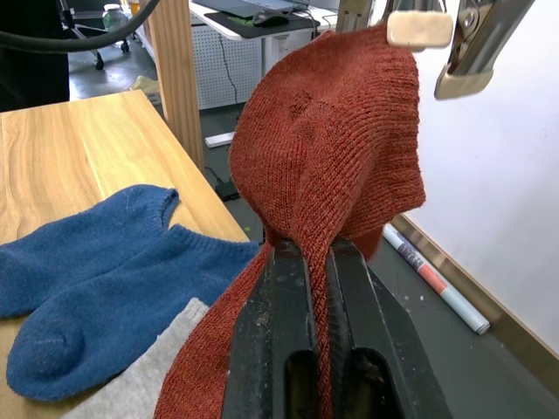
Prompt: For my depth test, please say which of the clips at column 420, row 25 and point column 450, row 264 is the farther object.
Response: My answer is point column 450, row 264.

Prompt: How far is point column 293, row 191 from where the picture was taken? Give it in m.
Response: It's roughly 0.097m from the lens.

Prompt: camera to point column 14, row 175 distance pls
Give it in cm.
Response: Depth: 36.1cm.

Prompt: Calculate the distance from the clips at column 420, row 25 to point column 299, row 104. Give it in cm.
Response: Best guess: 4.9cm.

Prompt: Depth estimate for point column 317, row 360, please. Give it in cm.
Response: I'd say 5.9cm.

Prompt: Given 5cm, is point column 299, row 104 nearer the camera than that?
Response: no

